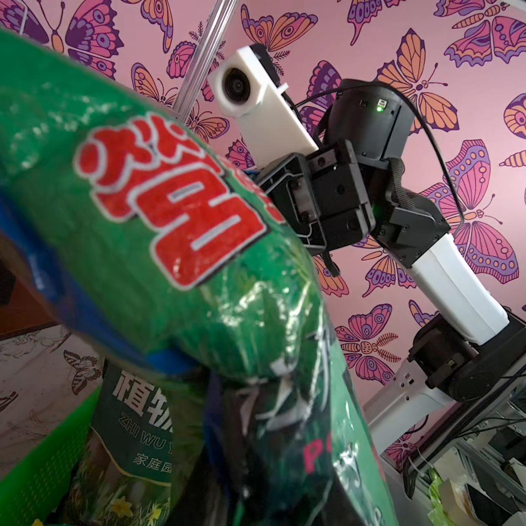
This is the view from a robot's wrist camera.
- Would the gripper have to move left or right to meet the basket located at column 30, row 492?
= left
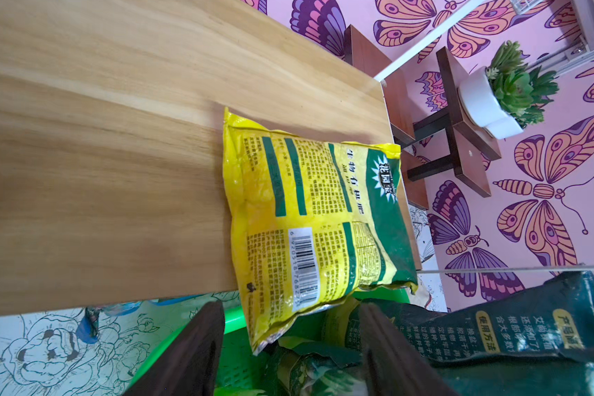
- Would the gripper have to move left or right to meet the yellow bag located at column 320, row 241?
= right
